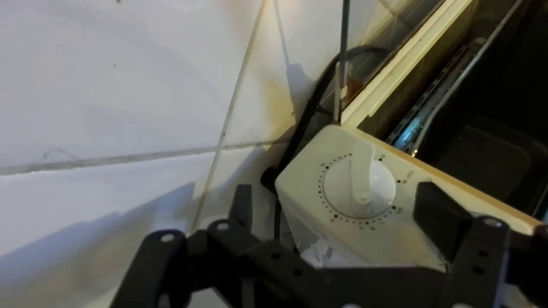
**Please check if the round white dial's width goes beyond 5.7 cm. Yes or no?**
no

